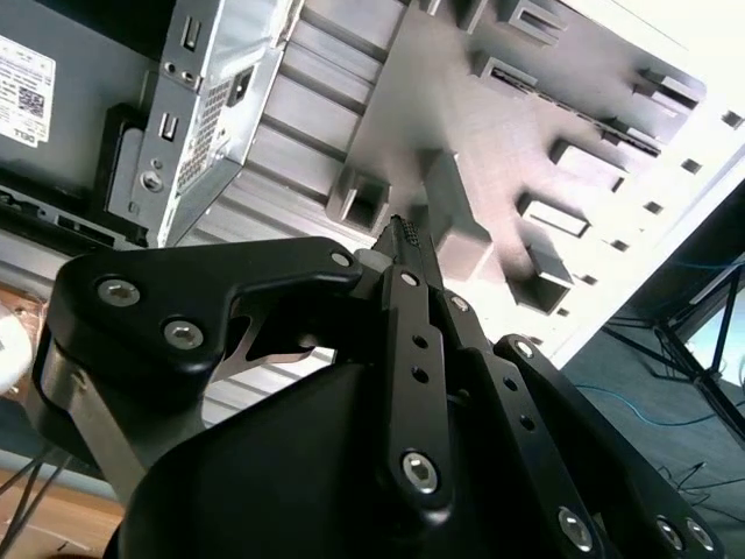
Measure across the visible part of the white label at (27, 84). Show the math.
True size ≈ 4.1 cm
Opposite edges: (27, 48), (27, 144)
Size in pixels = 144 − 48 = 96 px
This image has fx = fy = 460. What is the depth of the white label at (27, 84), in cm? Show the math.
Depth = focal length × true size ÷ size in pixels = 460 × 4.1 ÷ 96 = 19.6 cm
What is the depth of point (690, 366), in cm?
115.8
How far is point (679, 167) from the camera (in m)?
0.356
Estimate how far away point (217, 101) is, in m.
0.267
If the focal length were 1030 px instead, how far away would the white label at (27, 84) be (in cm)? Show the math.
Depth = focal length × true size ÷ size in pixels = 1030 × 4.1 ÷ 96 = 44.0 cm
